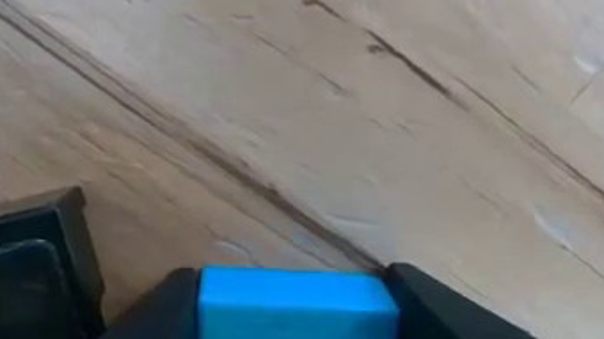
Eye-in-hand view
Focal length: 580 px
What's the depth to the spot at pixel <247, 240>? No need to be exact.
Approximately 0.11 m.
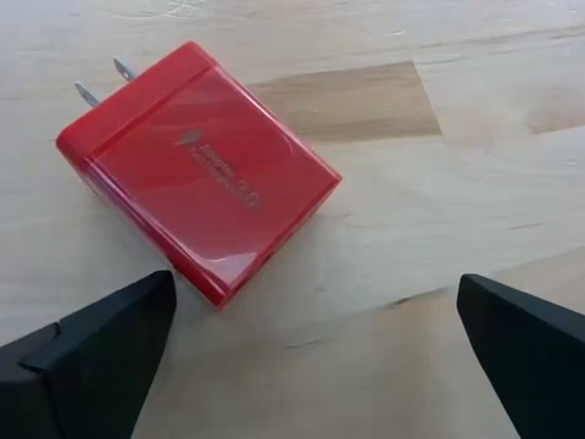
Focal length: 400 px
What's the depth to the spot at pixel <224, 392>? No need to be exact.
Approximately 0.10 m.
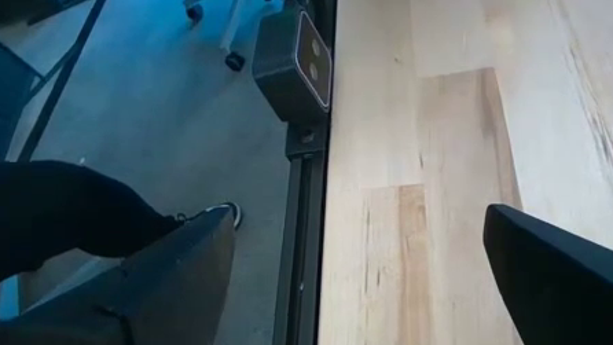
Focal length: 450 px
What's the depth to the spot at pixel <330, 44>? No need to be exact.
Approximately 0.29 m.
